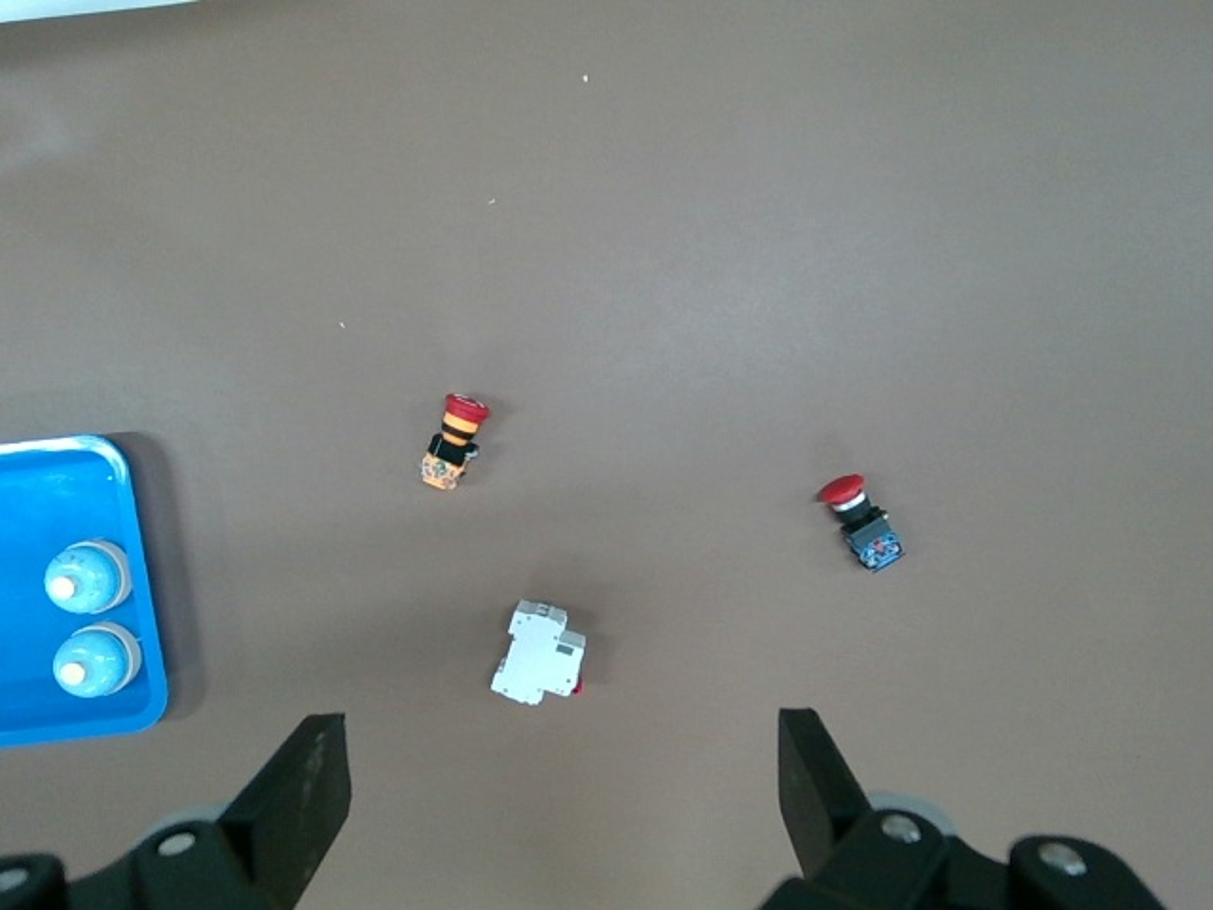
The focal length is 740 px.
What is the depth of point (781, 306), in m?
0.622
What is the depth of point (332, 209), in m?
0.622
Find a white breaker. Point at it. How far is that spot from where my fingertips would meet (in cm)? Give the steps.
Where the fingertips would meet: pixel (562, 724), depth ≈ 16.4 cm
White breaker: pixel (539, 653), depth ≈ 61.9 cm
Forward = object depth - fingertip depth = 61.9 - 16.4 = 45.5 cm
Right of the fingertips ≈ -4.9 cm
Down from the fingertips ≈ 10.5 cm
Straight-line distance = sqrt(forward^2 + right^2 + down^2) = sqrt(45.5^2 + (-4.9)^2 + 10.5^2) = 47.0 cm
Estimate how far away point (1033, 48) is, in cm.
59.7
